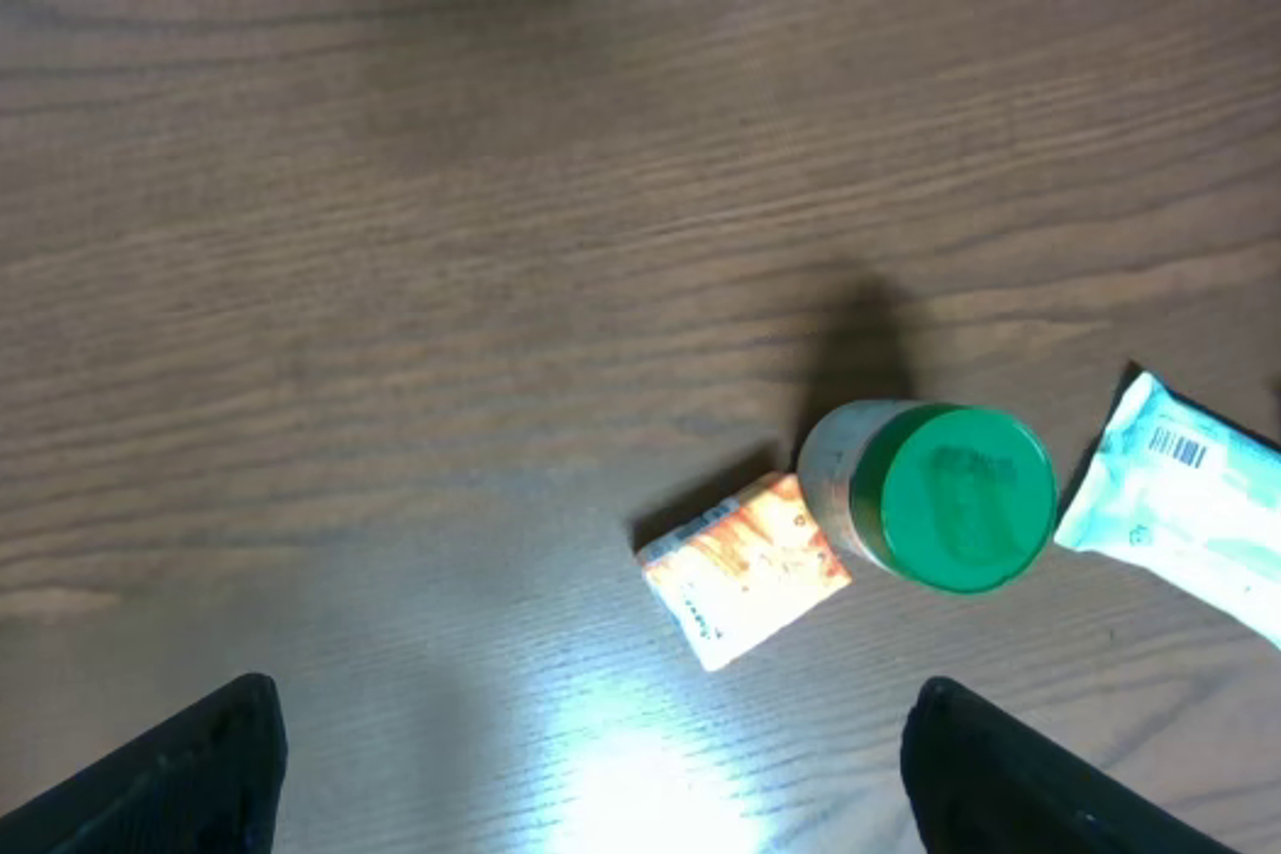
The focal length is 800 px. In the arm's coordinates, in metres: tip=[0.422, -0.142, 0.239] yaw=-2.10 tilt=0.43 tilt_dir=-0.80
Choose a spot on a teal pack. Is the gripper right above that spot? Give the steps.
Teal pack: pixel (1204, 508)
Going straight down, the gripper lands at: (515, 492)
Error right in the image ≈ 0.305 m
Error up in the image ≈ -0.005 m
Image right, in the arm's axes = (cos(yaw), sin(yaw)) = (cos(-2.10), sin(-2.10)) = (-0.505, -0.863)
Image up, in the arm's axes = (-sin(yaw), cos(yaw)) = (0.863, -0.505)
Move = error right · image right + error up · image up = 0.305 · (-0.505, -0.863) + (-0.005) · (0.863, -0.505) = (-0.158, -0.261) m
New position = tip + move = (0.422, -0.142) + (-0.158, -0.261) = (0.264, -0.403) m
Distance to move = √((-0.158)² + (-0.261)²) = 0.305 m
Lined up (within 0.02 m)? 0.305 ≥ 0.02, so no
